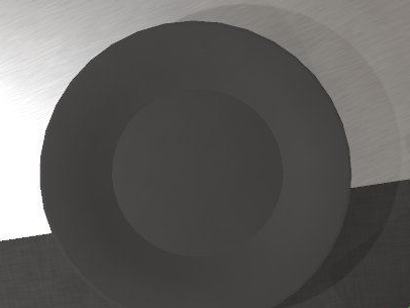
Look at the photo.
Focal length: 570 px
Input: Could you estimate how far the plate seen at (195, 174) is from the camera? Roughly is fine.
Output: 443mm
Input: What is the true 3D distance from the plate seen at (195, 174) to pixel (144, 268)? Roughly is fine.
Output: 83mm
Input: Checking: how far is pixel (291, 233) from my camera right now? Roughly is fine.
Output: 441mm
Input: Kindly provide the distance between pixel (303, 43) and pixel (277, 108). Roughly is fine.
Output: 54mm
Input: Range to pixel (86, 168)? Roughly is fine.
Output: 438mm
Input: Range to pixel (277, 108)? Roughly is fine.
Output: 430mm
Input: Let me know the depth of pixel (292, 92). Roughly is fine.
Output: 420mm
